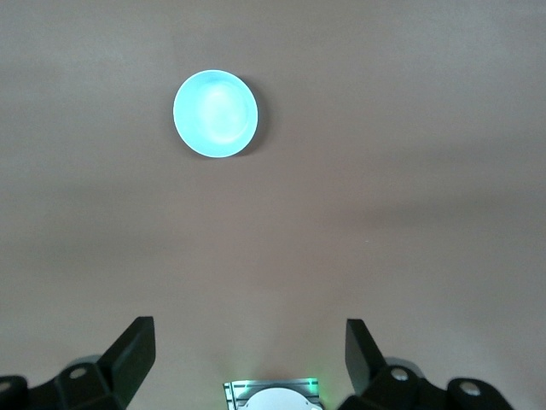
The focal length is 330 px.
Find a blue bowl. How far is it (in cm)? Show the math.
Position in the image: (214, 114)
Edge pixels: (215, 70), (215, 157)
Apparent size = 157 - 70 = 87 px
Actual size ~ 12.3 cm
Distance from the camera = focal length * actual size / apparent size = 330 * 12.3 / 87 = 46.7 cm
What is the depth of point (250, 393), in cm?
69.3
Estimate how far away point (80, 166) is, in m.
0.540
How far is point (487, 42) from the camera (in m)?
0.462
